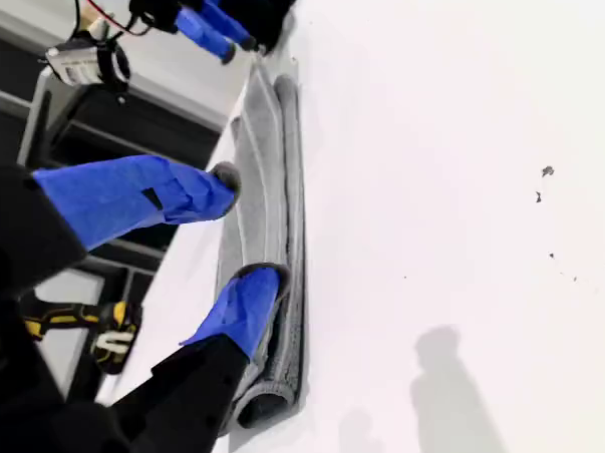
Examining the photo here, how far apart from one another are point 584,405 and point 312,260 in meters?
0.169

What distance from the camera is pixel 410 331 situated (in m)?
0.168

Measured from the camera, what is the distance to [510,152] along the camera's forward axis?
156mm

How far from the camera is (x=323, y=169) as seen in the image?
29.9 cm

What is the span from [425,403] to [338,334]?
0.215ft

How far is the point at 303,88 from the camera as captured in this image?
0.407 m

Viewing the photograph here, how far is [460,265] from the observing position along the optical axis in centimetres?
15.8

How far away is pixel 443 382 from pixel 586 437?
0.152ft

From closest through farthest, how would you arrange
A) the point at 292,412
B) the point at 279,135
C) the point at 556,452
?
the point at 556,452 < the point at 292,412 < the point at 279,135

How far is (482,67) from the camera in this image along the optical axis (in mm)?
186

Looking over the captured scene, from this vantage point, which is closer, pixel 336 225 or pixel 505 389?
pixel 505 389

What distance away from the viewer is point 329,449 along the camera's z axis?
7.39 inches

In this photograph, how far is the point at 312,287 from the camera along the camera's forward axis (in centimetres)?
25.1

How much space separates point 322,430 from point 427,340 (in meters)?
0.071

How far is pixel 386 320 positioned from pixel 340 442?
0.172ft

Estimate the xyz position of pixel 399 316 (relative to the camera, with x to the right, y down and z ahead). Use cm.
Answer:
(3.8, 3.5, 17.7)

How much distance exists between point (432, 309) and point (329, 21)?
32.4cm

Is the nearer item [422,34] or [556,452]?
[556,452]

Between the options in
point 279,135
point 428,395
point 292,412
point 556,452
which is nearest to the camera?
point 556,452

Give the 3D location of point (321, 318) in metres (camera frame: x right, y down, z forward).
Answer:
(0.010, 0.047, 0.229)

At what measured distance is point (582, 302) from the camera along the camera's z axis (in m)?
0.116

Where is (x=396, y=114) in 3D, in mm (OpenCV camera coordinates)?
(49, -58, 235)
